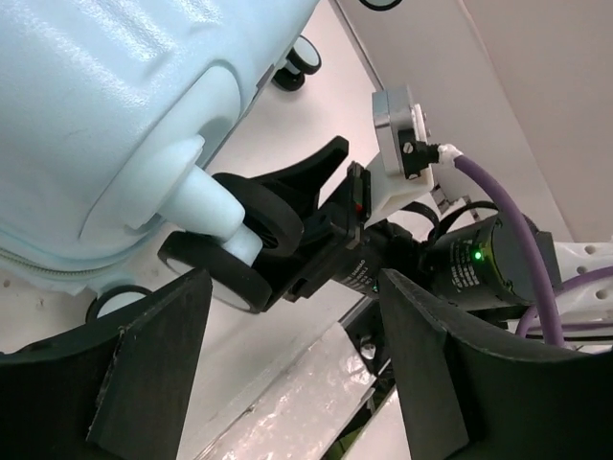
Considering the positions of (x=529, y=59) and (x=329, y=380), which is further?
(x=529, y=59)

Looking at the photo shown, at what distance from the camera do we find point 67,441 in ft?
0.210

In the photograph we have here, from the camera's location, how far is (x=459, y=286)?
23.2 centimetres

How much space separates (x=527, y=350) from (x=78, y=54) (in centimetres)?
14.9

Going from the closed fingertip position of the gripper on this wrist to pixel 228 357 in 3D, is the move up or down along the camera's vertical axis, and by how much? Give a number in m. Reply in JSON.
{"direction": "down", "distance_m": 0.105}

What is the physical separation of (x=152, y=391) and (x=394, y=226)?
0.724 ft

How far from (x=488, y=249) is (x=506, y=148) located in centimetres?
52.5

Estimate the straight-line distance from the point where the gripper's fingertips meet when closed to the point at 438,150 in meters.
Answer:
0.116

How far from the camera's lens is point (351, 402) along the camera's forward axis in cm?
44.2

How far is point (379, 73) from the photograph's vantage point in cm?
69.9

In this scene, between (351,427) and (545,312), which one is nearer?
(545,312)

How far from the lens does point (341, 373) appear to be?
44.3 centimetres

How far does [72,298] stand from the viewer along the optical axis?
304mm

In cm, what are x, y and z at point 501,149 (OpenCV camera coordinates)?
(33.8, -15.2, 65.4)

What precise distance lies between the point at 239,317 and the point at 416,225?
35.2cm

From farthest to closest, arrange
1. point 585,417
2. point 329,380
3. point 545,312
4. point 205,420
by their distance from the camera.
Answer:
point 329,380
point 205,420
point 545,312
point 585,417

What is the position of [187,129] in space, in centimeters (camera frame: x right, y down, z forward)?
(-4.7, -4.1, 14.3)

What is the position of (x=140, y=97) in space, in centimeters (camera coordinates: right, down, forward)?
(-5.8, -4.8, 12.9)

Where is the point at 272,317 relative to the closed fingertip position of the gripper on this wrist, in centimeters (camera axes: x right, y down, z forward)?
(-3.4, 7.4, 26.1)

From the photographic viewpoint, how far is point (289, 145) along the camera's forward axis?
49.0cm

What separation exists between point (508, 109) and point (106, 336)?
697mm

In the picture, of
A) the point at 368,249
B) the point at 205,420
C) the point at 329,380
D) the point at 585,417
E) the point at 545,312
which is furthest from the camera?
the point at 329,380

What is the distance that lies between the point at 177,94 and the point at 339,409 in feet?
1.295

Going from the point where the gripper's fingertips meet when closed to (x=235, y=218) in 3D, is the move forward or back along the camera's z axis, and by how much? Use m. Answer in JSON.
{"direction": "forward", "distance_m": 0.027}

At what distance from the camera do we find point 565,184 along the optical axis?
2.093 feet

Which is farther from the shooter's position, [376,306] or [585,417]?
[376,306]

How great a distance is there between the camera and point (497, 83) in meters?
0.610
